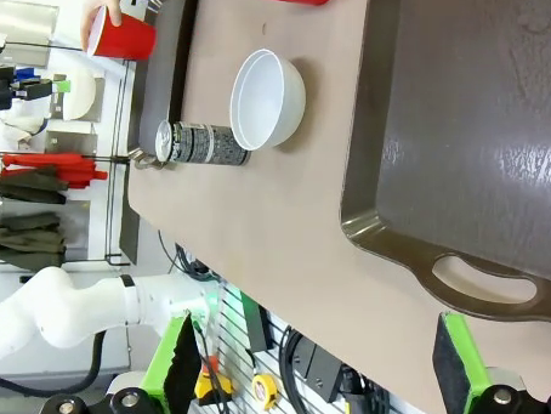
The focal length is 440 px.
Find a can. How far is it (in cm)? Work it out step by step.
Location: (180, 142)
Edge pixels: (202, 163), (203, 125)
Size in the image = √((203 − 202)² + (163 − 125)²) = 38 px
True size ≈ 4.7 cm
Depth = focal length × true size ÷ size in the image = 440 × 4.7 ÷ 38 = 54.4 cm
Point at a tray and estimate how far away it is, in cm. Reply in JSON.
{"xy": [520, 129], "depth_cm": 28.1}
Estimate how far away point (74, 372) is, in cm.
392.7
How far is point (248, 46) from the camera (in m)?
0.60
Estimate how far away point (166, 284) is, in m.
0.96
